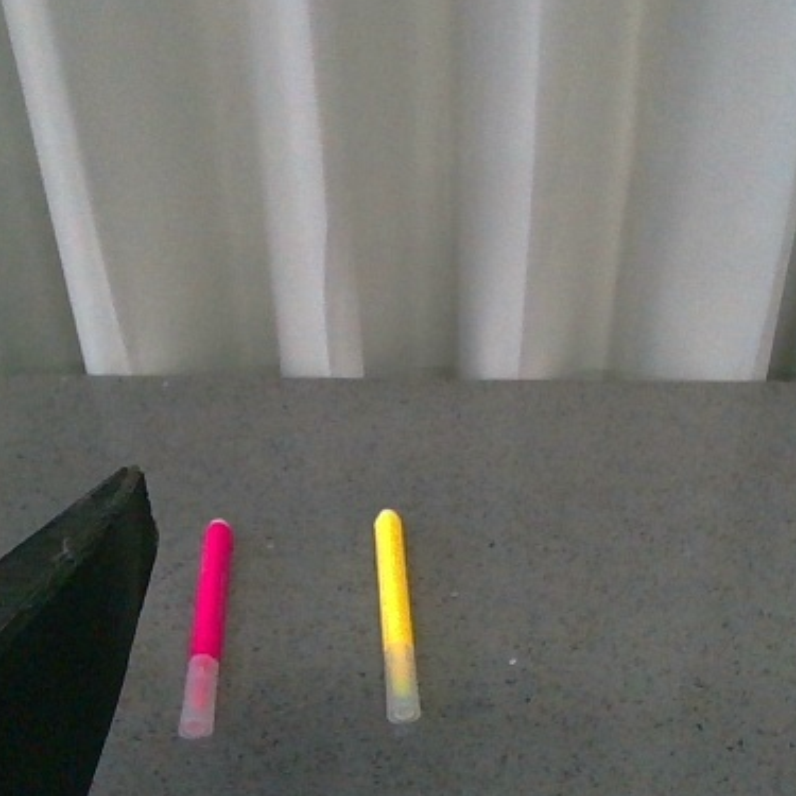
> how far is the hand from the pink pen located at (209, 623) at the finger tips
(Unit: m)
0.38m
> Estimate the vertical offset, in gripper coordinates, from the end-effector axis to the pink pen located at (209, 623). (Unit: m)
down 0.28m
